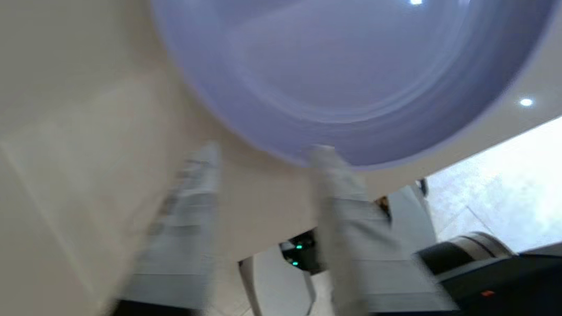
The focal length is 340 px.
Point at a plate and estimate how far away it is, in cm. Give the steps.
Pixel: (349, 61)
Edges: (183, 74), (517, 74)
Size in pixels = 517 - 183 = 334 px
Real size ~ 16.9 cm
Distance from the camera = focal length * real size / size in pixels = 340 * 16.9 / 334 = 17.2 cm
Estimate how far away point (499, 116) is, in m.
0.215
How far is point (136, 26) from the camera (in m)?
0.180
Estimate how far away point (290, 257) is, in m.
1.037
